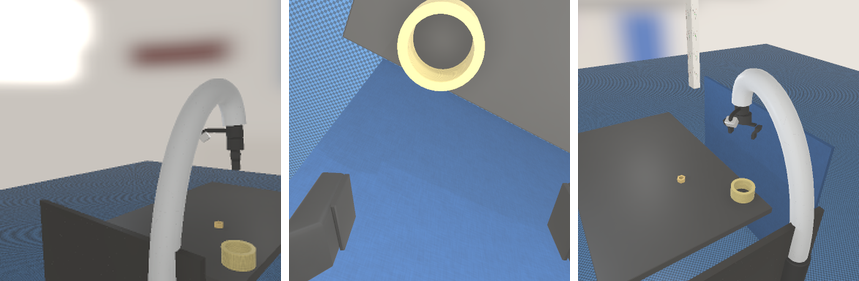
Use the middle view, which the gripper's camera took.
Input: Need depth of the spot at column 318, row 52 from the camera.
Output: Measured from the camera, the spot at column 318, row 52 is 110.7 centimetres away.
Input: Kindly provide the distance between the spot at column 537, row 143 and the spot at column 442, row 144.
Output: The 3D distance between the spot at column 537, row 143 and the spot at column 442, row 144 comes to 54.7 centimetres.
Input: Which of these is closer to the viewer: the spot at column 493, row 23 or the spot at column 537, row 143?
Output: Of the spot at column 493, row 23 and the spot at column 537, row 143, the camera is closer to the spot at column 493, row 23.
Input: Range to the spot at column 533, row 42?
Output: In this image, the depth of the spot at column 533, row 42 is roughly 34.4 centimetres.
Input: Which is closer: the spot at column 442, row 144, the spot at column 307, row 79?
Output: When the spot at column 442, row 144 and the spot at column 307, row 79 are compared by distance to the camera, the closer is the spot at column 442, row 144.
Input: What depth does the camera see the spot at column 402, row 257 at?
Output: The spot at column 402, row 257 has a depth from the camera of 47.8 centimetres.
